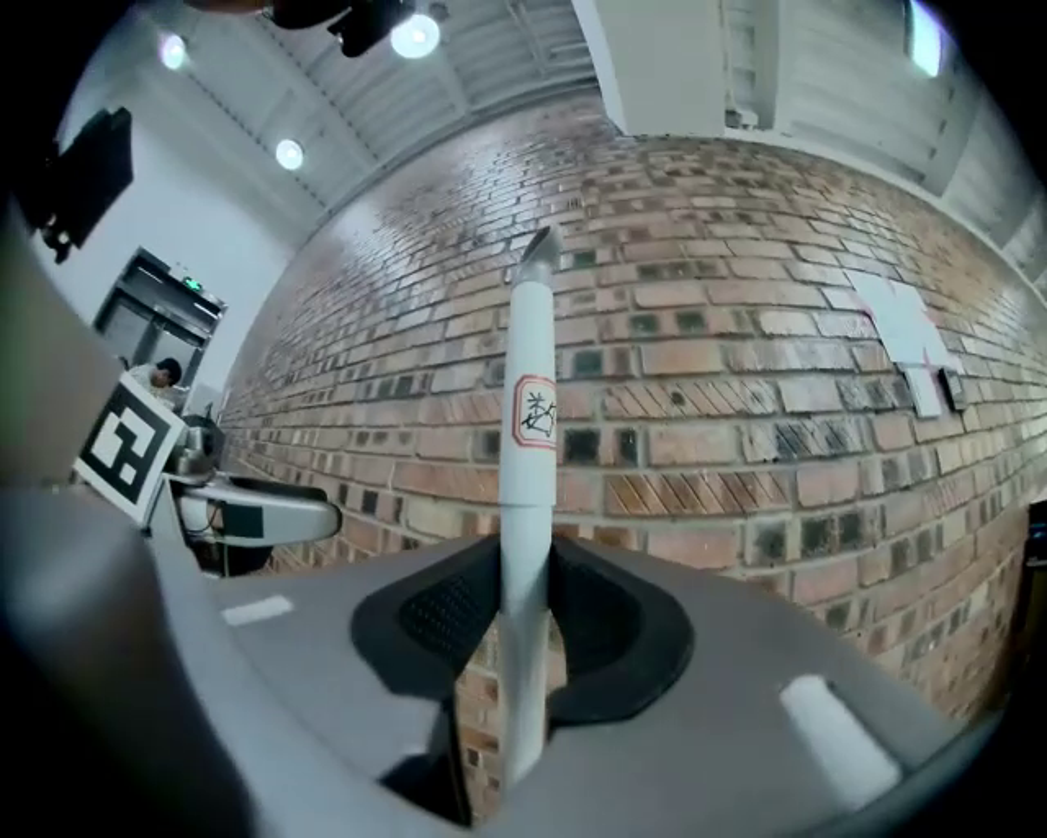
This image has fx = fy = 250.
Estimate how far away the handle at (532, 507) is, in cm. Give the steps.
True size ≈ 2.2 cm
Opposite edges: (499, 507), (553, 508)
Apparent size = √((553 − 499)² + (508 − 507)²) = 54 px
Depth = focal length × true size / apparent size = 250 × 2.2 / 54 = 10.2 cm
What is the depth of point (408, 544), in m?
0.359
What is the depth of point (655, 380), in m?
0.314
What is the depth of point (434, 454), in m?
0.400
